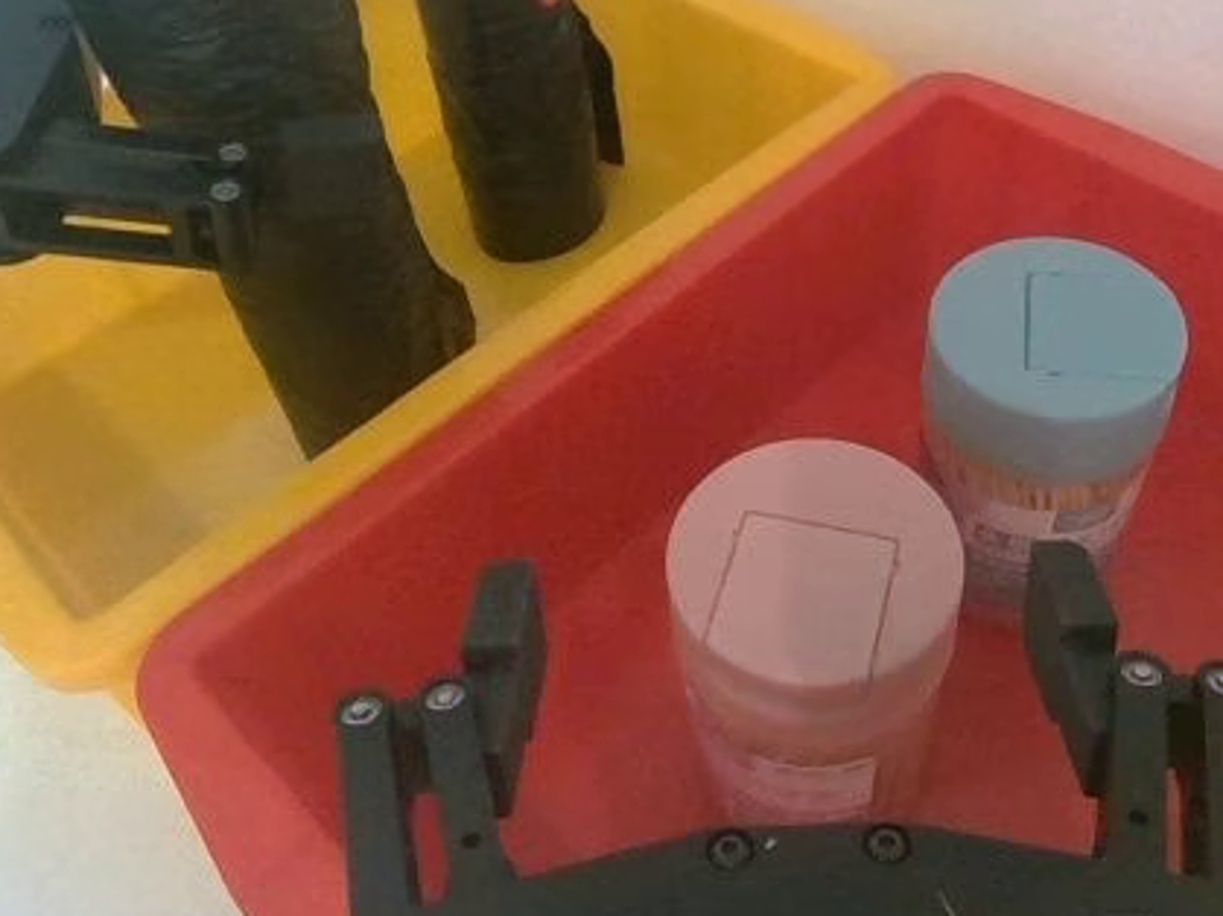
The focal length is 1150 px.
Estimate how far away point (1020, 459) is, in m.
0.218
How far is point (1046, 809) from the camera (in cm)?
23.9
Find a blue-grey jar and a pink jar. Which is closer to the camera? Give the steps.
Blue-grey jar: at (1049, 386), depth ~ 21.2 cm
Pink jar: at (804, 608), depth ~ 18.2 cm
Depths: 18.2 < 21.2
Closer to the camera: pink jar
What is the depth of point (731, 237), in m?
0.267
